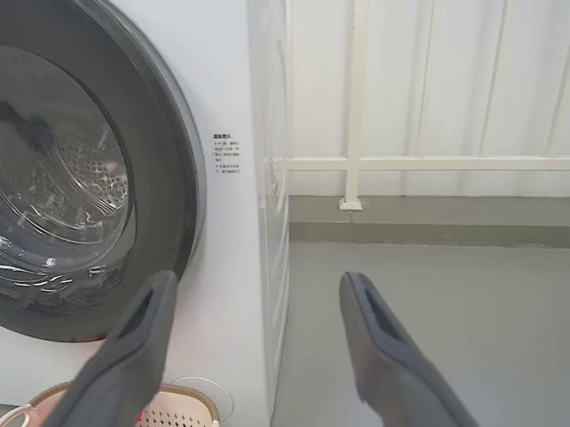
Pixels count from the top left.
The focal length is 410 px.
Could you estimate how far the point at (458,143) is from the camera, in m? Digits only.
1.186
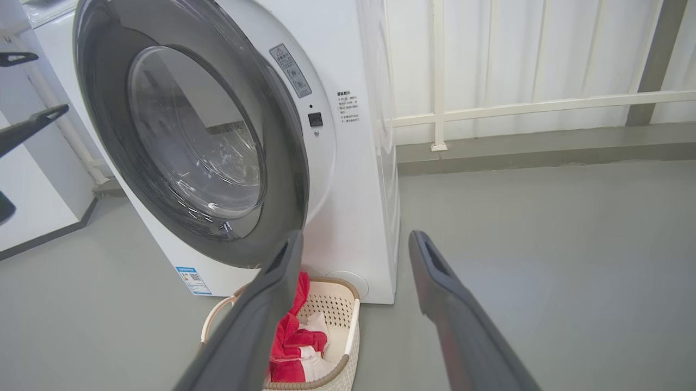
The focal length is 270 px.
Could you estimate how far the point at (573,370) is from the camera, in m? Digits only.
0.420
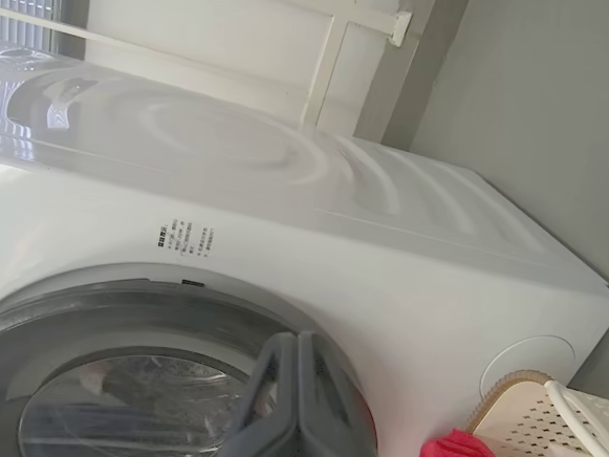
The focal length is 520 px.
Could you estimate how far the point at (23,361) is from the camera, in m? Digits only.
0.423
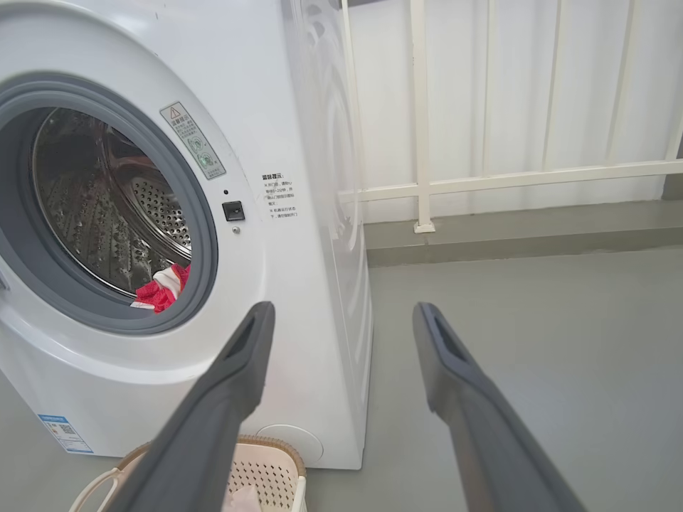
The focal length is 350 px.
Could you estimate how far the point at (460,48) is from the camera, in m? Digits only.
0.909
